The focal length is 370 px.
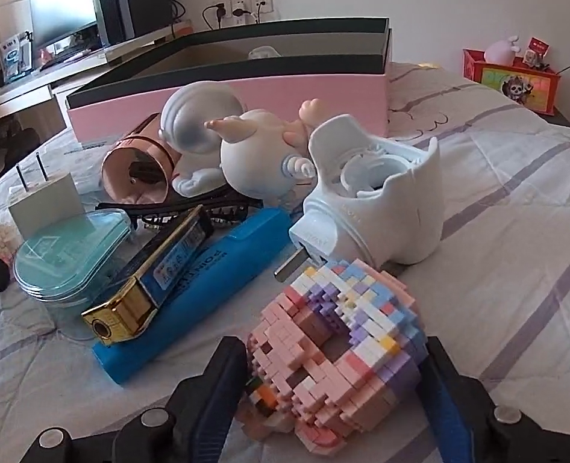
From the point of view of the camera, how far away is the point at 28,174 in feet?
0.985

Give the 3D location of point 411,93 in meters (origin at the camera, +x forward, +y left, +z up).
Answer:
(0.315, -0.114, 0.131)

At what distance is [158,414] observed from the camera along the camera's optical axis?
0.241ft

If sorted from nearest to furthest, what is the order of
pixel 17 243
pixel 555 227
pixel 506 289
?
pixel 506 289
pixel 555 227
pixel 17 243

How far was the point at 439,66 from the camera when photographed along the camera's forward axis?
125.1 centimetres

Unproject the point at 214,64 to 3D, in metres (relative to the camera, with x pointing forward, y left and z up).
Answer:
(0.245, 0.052, 0.119)

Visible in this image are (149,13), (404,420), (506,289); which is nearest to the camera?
(404,420)

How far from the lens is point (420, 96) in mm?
306

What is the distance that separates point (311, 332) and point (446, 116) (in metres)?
0.232

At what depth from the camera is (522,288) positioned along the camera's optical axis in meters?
0.125

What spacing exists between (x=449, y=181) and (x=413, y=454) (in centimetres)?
14.9

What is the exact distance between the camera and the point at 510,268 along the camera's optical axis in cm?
13.4

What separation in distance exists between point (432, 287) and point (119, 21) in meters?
1.428

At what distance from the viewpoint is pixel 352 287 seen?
0.337ft

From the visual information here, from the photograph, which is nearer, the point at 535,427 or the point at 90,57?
the point at 535,427

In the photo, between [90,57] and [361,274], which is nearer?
[361,274]

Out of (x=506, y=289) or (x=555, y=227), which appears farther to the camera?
(x=555, y=227)

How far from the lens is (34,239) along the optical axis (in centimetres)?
15.8

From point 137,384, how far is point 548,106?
140.2cm

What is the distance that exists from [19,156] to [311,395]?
1981mm

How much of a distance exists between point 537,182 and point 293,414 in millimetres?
187

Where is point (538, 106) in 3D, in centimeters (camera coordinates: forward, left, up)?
(101.9, -86.5, 45.7)

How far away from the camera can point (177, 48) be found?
45.1 cm
